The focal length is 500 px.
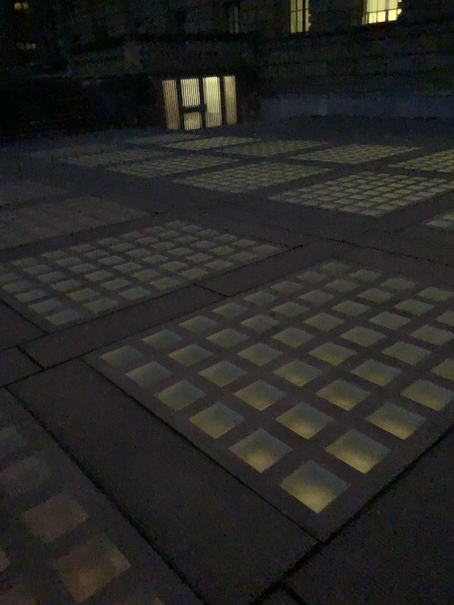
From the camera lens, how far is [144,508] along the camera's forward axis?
1.73 meters

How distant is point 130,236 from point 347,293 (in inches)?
91.4

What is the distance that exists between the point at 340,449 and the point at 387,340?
37.1 inches

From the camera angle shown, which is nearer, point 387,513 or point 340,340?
point 387,513

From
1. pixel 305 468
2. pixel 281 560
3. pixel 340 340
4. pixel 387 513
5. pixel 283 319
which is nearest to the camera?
pixel 281 560

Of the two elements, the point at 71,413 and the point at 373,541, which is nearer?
the point at 373,541

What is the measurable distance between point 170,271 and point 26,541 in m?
2.49

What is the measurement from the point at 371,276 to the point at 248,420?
185 cm

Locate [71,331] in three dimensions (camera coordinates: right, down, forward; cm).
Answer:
(-94, 21, 305)

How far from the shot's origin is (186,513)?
170cm

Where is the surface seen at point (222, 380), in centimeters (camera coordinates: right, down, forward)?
(-2, 41, 246)

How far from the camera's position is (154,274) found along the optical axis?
12.8ft

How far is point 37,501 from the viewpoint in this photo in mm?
1803

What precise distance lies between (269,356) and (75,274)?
200 cm

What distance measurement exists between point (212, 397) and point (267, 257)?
1.98m

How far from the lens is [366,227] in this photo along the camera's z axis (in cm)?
470

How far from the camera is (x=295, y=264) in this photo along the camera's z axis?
3.93 metres

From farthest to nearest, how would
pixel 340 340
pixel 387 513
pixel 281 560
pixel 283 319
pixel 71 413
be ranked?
pixel 283 319 > pixel 340 340 > pixel 71 413 > pixel 387 513 > pixel 281 560

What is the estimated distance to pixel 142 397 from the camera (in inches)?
92.7

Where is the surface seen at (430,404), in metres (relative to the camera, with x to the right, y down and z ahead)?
(0.88, 0.47, 2.18)

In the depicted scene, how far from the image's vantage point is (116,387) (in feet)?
8.00

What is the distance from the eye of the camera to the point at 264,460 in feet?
6.33
